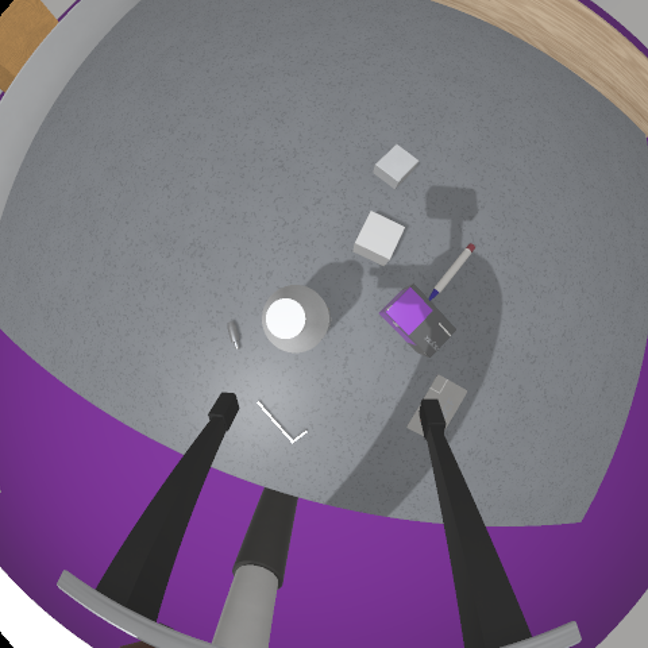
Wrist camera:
Pointing the fingers straight at the block located at x=378, y=238 calls for a shift of 3.3 centimetres right and 3.2 centimetres up.
From the viewpoint of this photo, the block located at x=394, y=166 is 35.9 centimetres away.
For the fingertips to be even with the block located at x=378, y=238, the arm must advance 25.6 centimetres.
Relative to the end effector, the hex key falls on the left.
The move that takes the tool tip to the spot at x=219, y=465, in its own frame, is 19.8 centimetres left, 25.8 centimetres down and 15.9 centimetres forward.
